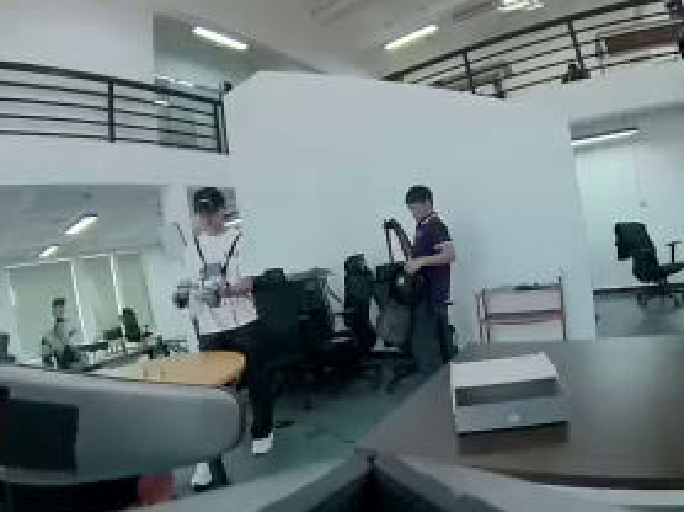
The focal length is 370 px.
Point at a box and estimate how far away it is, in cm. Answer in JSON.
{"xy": [513, 392], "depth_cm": 84.1}
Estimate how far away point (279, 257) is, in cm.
420.4
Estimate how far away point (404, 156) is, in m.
3.47
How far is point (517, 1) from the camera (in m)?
4.82
